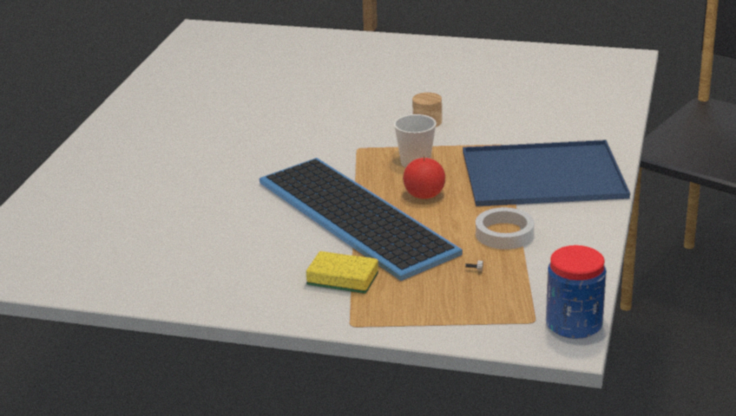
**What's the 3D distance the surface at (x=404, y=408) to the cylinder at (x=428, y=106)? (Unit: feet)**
2.9

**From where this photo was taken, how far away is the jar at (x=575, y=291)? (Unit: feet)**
6.6

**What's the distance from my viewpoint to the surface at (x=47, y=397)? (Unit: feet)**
10.9

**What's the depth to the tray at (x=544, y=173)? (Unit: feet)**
8.2

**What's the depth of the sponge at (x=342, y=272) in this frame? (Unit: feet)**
7.2

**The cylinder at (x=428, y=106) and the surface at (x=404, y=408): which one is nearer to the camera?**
cylinder at (x=428, y=106)

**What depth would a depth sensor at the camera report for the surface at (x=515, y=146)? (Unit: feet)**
8.5

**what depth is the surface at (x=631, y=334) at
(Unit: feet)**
11.4

